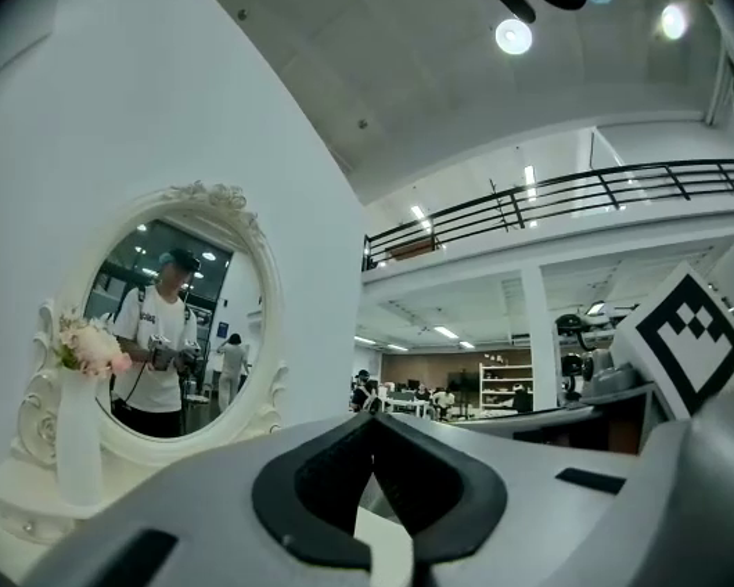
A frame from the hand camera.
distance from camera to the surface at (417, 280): 2.92 meters
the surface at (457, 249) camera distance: 2.62 meters
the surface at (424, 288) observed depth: 2.86 meters
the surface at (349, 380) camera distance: 0.82 meters
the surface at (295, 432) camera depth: 0.08 meters
